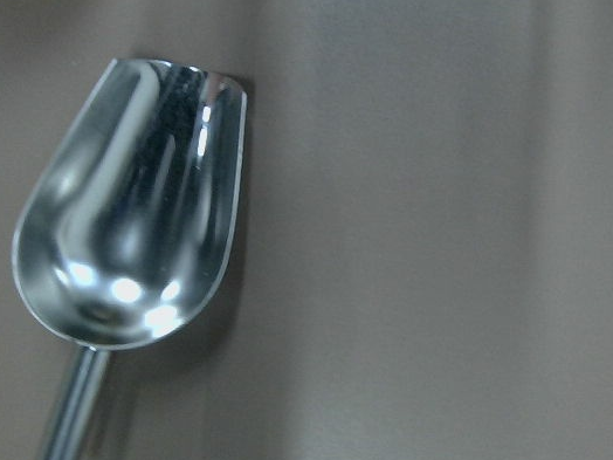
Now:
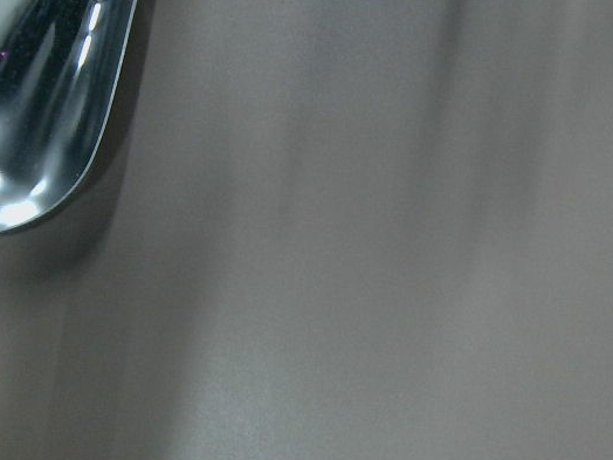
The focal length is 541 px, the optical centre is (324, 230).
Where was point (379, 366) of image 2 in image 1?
[575, 435]
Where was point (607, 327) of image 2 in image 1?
out of view
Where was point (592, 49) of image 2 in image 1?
out of view
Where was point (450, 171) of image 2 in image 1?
[610, 222]
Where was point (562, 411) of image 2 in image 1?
out of view
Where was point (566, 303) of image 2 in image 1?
out of view
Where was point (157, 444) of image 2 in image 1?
out of view
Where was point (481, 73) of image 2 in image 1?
out of view
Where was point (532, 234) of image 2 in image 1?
out of view
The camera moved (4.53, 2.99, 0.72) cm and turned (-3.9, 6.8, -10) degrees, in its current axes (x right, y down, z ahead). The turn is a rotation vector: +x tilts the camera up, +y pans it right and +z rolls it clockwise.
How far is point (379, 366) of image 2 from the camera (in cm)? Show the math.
Same point in image 1: (575, 435)
Lens distortion: small
Without the rotation = (575, 435) rotated by (3.9, -6.8, 10) degrees = (463, 419)
Parallax in x = 463 - 379 = 84 px
Pixels from centre = 463 - 324 = 139 px
Depth = (focal length * move right - pixels from centre * move ahead) / parallax = (541 * 4.53 - 139 * 0.72) / 84 = (2450.73 - 100.08) / 84 = 2350.65 / 84 = 28.0 cm
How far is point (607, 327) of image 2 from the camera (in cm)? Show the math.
Same point in image 1: out of view, so can't triangulate
Depth ≈ 28.8 cm
